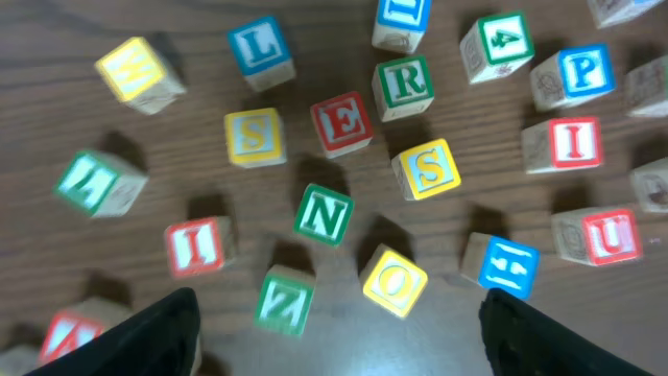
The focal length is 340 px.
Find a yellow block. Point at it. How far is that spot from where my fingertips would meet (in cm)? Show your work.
Where the fingertips would meet: pixel (333, 308), depth ≈ 9.5 cm
Yellow block: pixel (130, 68), depth ≈ 20.1 cm
Ahead = object depth − fingertip depth = 20.1 − 9.5 = 10.6 cm
Right of the fingertips ≈ -12.2 cm
Down from the fingertips ≈ -10.5 cm
Distance = √(ahead² + right² + down²) = √(10.6² + (-12.2)² + (-10.5)²) = 19.3 cm
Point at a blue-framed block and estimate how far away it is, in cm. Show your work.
Location: (261, 52)
Edge pixels: (235, 55), (283, 35)
Span in pixels = √((283 − 235)² + (55 − 35)²) = 52 px
True span ≈ 3.1 cm
Distance = focal length × true span / span in pixels = 340 × 3.1 / 52 = 20.3 cm
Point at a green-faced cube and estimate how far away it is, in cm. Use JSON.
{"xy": [100, 184], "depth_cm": 19.7}
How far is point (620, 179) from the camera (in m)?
0.233
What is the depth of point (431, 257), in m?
0.228
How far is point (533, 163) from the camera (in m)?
0.221
